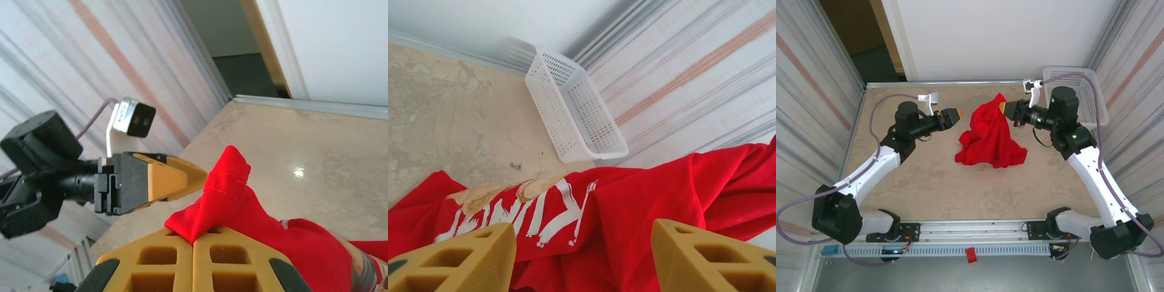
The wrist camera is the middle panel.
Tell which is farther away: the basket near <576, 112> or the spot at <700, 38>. the basket near <576, 112>
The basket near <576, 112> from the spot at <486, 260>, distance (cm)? 75.8 cm
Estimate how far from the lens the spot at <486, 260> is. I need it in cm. 6.8 cm
